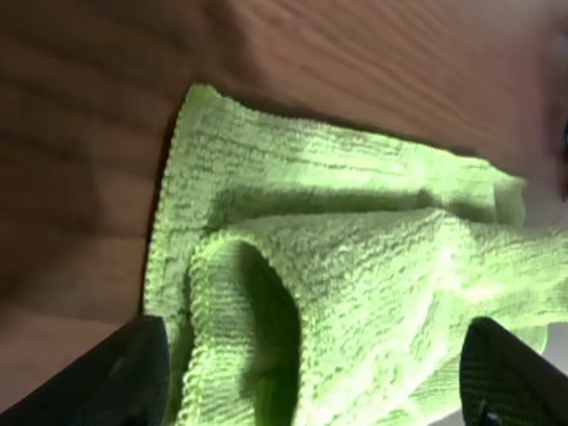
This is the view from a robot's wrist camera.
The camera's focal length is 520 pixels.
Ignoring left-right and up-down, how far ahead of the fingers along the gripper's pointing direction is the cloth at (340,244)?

4.6 centimeters

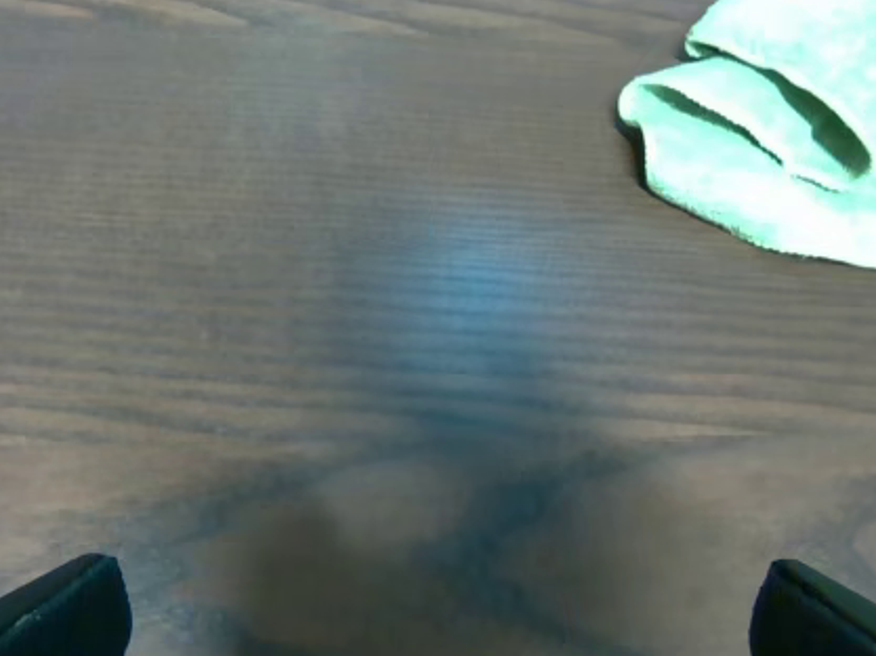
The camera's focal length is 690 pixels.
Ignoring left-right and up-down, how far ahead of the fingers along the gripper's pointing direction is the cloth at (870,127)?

19.3 centimeters

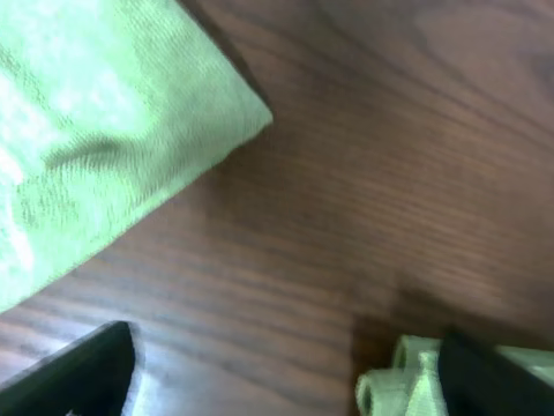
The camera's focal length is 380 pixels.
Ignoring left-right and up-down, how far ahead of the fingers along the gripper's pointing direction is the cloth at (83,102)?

9.5 centimeters

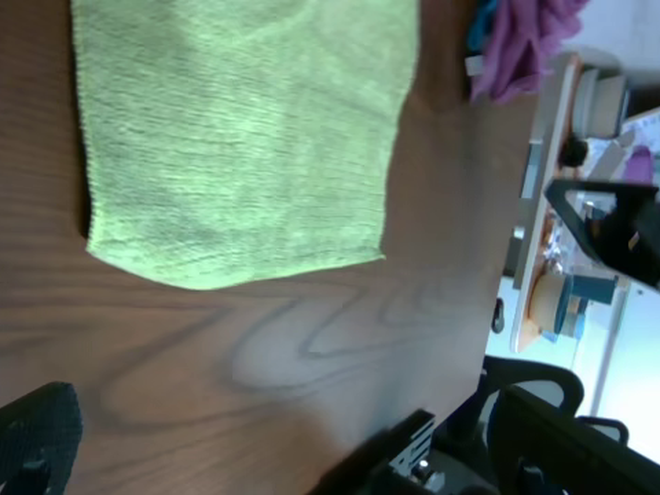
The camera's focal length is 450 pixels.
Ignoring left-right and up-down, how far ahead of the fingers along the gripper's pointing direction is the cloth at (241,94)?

20.3 centimeters

